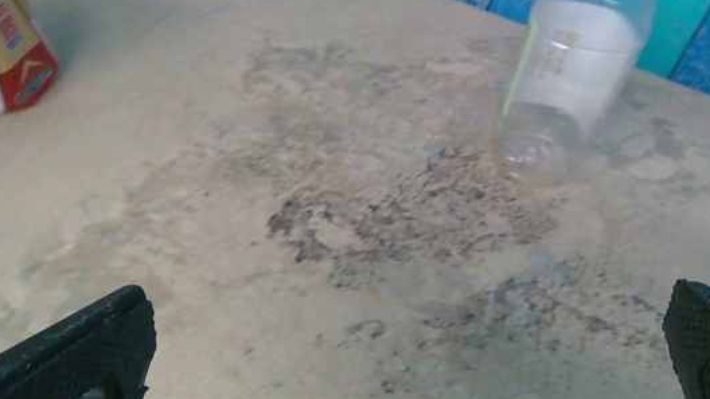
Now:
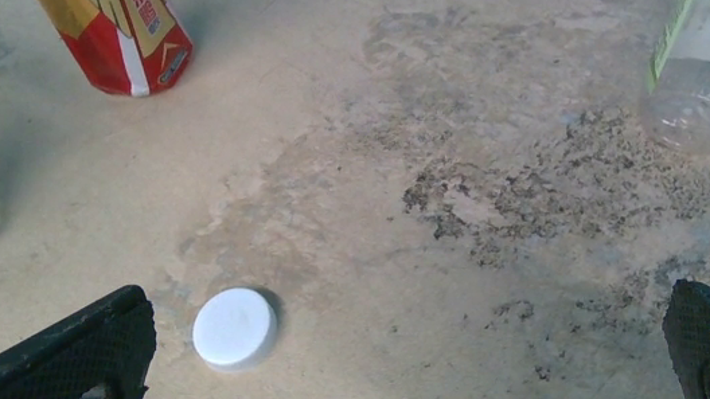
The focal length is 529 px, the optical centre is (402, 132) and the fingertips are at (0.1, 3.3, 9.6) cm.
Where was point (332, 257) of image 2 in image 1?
[191, 281]
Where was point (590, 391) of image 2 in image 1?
out of view
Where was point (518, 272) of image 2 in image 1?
[372, 293]
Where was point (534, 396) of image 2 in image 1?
out of view
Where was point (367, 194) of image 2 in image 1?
[232, 219]
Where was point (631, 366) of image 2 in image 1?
[468, 376]
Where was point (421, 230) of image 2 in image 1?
[283, 254]
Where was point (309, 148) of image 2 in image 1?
[177, 173]
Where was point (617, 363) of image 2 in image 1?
[456, 374]
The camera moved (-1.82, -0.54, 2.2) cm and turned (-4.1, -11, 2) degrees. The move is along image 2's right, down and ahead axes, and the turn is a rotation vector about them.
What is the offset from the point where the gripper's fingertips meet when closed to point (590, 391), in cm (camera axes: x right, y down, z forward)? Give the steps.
In image 1: out of view, so can't triangulate
Estimated depth ≈ 24.4 cm
Right of the camera ≈ 8.8 cm
Down from the camera ≈ 12.1 cm
From the fingertips = (right, down, depth) - fingertips = (8.8, 12.1, 24.4) - (0.1, 3.3, 9.6) = (8.7, 8.8, 14.8) cm
Is that point where the fingertips would close? no
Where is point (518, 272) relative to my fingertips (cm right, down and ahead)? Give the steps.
In image 1: (372, 293)
Lens distortion: small
Without the rotation = (372, 293) rotated by (4.1, 11, -2) degrees = (479, 253)
Parallax in x = 479 - 518 = -39 px
Pixels from centre = 479 - 402 = 77 px
Depth = (focal length × move right - pixels from centre × move ahead) / parallax = (529 × (-1.82) - 77 × 2.2) / (-39) = (-962.78 - 169.4) / (-39) = -1132.18 / (-39) = 29.0 cm
Right of the camera = (x - centre x) × depth / focal length = (518 - 402) × 29.0 / 529 = 6.4 cm
Down from the camera = (y - centre y) × depth / focal length = (272 - 132) × 29.0 / 529 = 7.7 cm
From the fingertips = (right, down, depth) - fingertips = (6.4, 7.7, 29.0) - (0.1, 3.3, 9.6) = (6.3, 4.4, 19.4) cm
Is that point where the fingertips would close? no
